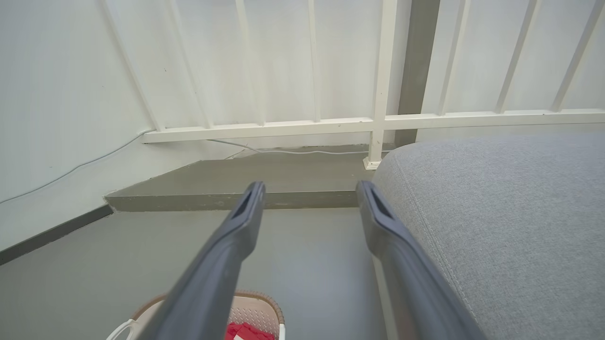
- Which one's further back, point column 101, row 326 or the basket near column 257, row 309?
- point column 101, row 326
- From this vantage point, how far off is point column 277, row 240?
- roughly 0.708m
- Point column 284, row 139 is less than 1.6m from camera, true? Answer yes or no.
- yes
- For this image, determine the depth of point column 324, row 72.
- roughly 0.922m
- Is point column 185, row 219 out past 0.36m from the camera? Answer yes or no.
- yes
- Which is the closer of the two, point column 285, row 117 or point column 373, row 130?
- point column 373, row 130
